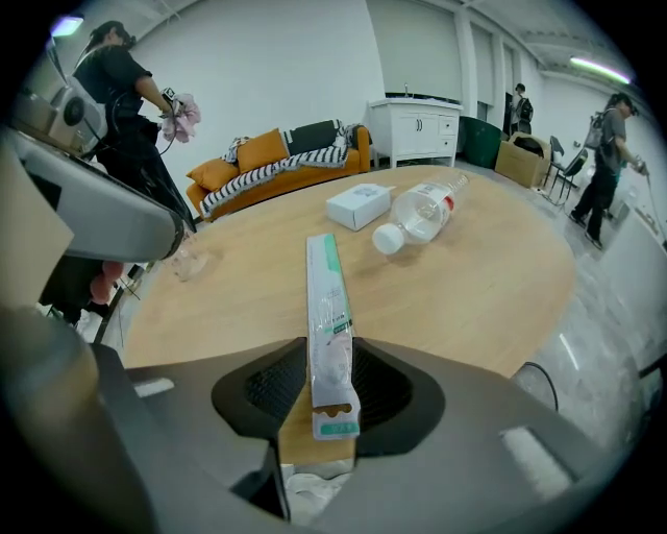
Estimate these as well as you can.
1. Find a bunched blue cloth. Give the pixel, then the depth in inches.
There isn't a bunched blue cloth in this view.
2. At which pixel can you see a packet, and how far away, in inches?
(325,292), 6.6 inches
